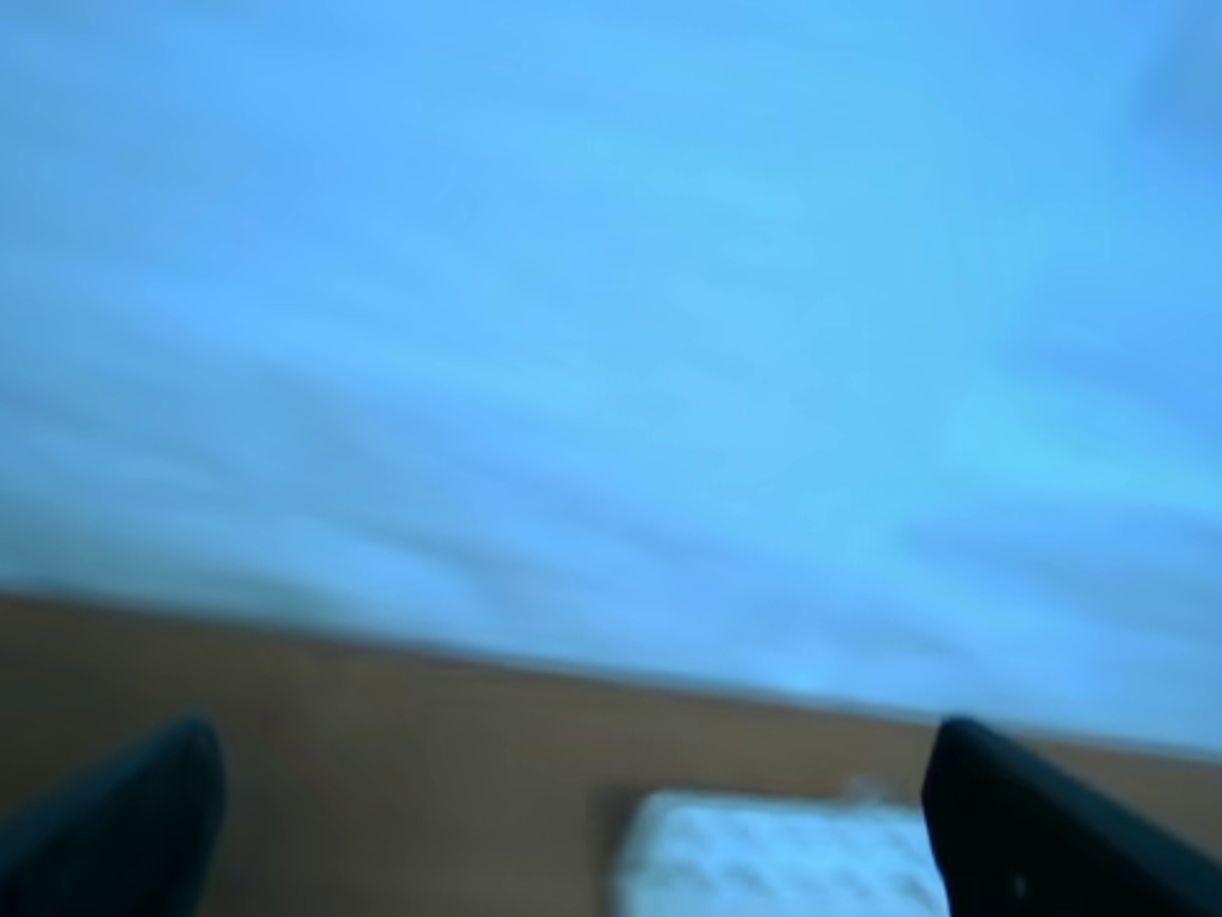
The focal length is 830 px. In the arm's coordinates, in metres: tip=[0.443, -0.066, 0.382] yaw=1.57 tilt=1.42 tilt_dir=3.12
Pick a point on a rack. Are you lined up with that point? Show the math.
Rack: pixel (787, 857)
Going straight down, the gripper lands: below the image
Gap right in the image ~ 0.154 m
Gap up in the image ~ 0.169 m
Image right, in the arm's axes = (cos(yaw), sin(yaw)) = (cos(1.57), sin(1.57)) = (0.001, 1.000)
Image up, in the arm's axes = (-sin(yaw), cos(yaw)) = (-1.000, 0.001)
Move = gap right * image right + gap up * image up = 0.154 * (0.001, 1.000) + 0.169 * (-1.000, 0.001) = (-0.169, 0.154) m
New position = tip + move = (0.443, -0.066) + (-0.169, 0.154) = (0.274, 0.088) m
Distance to move = sqrt((-0.169)**2 + 0.154**2) = 0.229 m
Lined up (within 0.02 m)? 0.229 >= 0.02, so no
